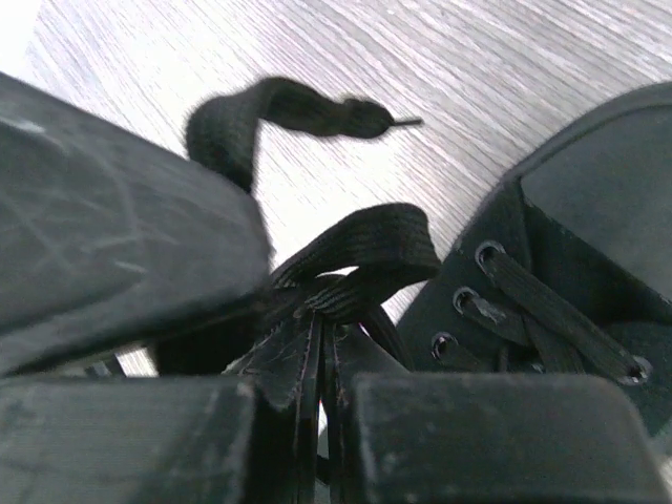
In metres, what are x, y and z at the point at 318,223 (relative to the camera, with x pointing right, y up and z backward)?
(-0.009, 0.014, -0.225)

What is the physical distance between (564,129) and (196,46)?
229 mm

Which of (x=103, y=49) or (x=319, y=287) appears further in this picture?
(x=103, y=49)

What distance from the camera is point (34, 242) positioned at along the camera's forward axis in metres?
0.04

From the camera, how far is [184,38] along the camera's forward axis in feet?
0.93

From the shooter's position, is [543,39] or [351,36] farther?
[351,36]

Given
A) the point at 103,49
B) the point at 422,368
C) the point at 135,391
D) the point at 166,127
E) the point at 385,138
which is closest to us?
the point at 135,391

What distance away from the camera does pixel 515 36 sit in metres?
0.17

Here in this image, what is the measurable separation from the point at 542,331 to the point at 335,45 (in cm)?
16.3

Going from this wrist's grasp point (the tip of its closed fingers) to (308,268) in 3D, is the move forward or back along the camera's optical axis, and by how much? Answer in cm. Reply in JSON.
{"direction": "back", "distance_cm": 3.1}

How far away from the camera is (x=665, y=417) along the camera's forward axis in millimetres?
121

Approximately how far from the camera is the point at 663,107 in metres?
0.11

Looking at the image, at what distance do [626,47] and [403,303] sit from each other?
0.405ft

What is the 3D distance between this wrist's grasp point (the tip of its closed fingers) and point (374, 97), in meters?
0.11

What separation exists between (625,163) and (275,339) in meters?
0.10

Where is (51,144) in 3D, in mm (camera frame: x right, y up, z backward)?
(-27, 10, -43)

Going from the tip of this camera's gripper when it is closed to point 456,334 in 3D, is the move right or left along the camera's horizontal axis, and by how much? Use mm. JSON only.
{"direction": "right", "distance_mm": 42}

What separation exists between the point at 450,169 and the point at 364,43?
0.07 metres

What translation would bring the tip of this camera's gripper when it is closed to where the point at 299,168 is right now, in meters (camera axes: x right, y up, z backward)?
(-0.014, 0.060, -0.082)

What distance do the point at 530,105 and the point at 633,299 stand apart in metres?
0.09

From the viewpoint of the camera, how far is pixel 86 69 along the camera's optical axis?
350 millimetres

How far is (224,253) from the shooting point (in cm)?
4.6

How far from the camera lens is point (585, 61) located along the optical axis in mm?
159

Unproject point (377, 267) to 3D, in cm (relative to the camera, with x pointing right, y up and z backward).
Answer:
(1.0, -0.4, -10.8)

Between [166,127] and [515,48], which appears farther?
[166,127]

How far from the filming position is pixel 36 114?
0.141ft

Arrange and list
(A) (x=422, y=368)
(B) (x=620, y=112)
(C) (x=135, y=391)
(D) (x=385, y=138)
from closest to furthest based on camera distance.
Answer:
1. (C) (x=135, y=391)
2. (B) (x=620, y=112)
3. (A) (x=422, y=368)
4. (D) (x=385, y=138)
